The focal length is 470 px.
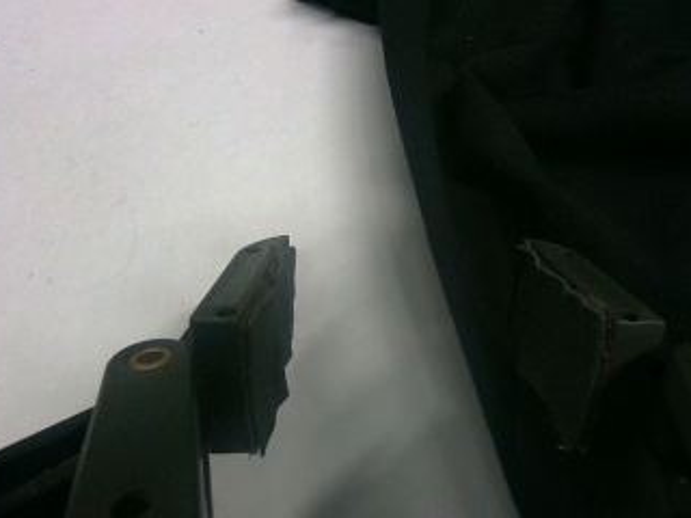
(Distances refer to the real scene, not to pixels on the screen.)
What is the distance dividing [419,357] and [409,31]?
0.372 ft

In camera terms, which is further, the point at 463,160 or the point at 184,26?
the point at 184,26

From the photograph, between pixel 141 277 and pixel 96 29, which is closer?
pixel 141 277

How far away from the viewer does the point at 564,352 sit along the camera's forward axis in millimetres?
75

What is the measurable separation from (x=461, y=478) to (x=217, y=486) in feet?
0.17

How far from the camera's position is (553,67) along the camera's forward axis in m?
0.16

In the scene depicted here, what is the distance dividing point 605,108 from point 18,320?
17.1 centimetres

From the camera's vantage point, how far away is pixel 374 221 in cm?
13.5

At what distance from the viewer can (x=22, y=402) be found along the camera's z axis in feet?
0.36

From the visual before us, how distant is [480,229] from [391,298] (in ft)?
0.10

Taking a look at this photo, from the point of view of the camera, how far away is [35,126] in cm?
15.0

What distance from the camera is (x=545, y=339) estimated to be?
8.1 centimetres

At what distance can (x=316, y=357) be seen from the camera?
0.379ft

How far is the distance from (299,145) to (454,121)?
0.05m

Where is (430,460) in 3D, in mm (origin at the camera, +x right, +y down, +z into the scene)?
(19, 45, 105)

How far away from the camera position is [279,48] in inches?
6.76

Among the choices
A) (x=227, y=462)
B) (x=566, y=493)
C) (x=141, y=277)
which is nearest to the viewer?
(x=566, y=493)

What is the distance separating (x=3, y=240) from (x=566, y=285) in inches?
5.52

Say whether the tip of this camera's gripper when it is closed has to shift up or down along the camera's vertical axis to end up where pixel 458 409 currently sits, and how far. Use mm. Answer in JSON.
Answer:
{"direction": "down", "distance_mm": 28}

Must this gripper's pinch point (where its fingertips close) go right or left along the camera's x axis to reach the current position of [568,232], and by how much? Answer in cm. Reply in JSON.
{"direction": "right", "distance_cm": 4.2}

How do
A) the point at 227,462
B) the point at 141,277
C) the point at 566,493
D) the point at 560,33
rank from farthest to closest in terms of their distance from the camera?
1. the point at 560,33
2. the point at 141,277
3. the point at 227,462
4. the point at 566,493

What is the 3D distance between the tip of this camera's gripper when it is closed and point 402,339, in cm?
1.4

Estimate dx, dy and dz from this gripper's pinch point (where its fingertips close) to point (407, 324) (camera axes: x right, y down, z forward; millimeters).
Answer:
(3, 9, 7)

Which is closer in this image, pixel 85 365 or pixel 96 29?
pixel 85 365

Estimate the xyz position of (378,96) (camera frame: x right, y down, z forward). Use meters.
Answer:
(0.012, -0.056, 0.161)

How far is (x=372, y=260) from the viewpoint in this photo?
12.9 cm

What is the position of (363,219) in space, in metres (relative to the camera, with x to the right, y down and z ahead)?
(0.005, -0.012, 0.136)
